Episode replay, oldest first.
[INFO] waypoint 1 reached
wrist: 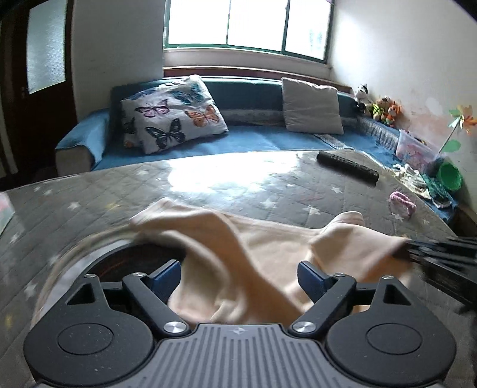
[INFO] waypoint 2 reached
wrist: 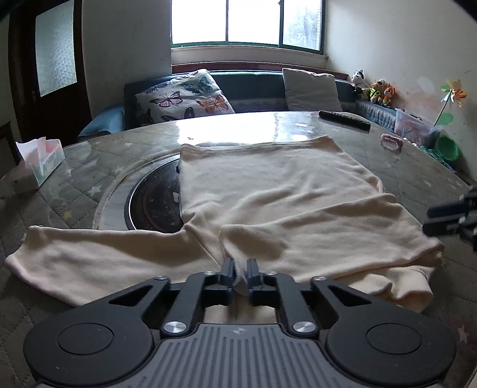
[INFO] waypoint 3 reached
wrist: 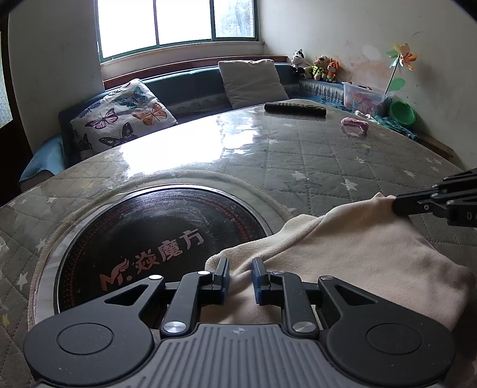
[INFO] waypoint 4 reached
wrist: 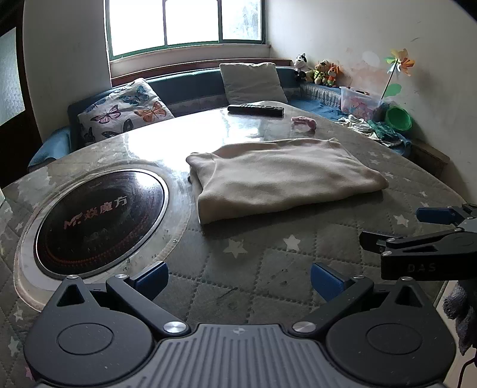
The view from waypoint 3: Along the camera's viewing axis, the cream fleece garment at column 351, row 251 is 16 cm out.
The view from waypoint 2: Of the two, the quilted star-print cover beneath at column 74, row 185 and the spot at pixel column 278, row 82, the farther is the spot at pixel column 278, row 82.
